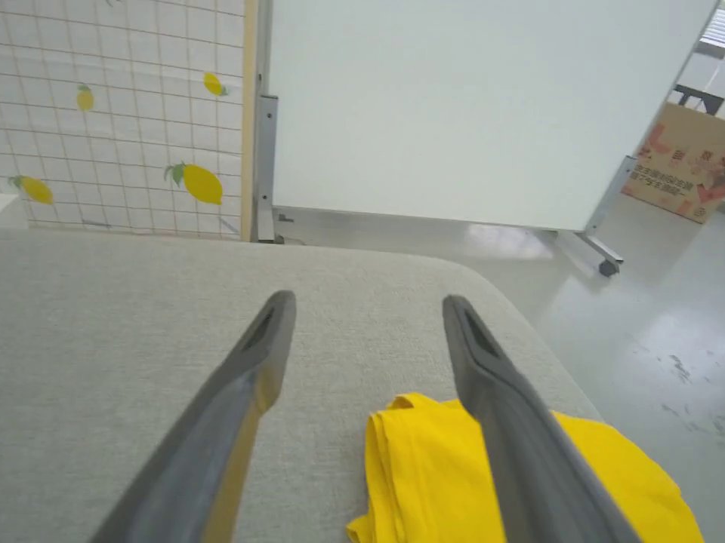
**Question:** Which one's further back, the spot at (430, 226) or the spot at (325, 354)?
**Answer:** the spot at (430, 226)

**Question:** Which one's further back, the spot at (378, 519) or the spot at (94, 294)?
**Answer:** the spot at (94, 294)

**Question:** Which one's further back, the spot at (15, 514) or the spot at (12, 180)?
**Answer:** the spot at (12, 180)

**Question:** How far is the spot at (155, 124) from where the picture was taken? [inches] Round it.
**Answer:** 28 in

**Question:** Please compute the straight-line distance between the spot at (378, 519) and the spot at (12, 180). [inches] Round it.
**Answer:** 37 in

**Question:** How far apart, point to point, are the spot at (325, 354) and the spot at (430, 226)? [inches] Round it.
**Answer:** 42 in

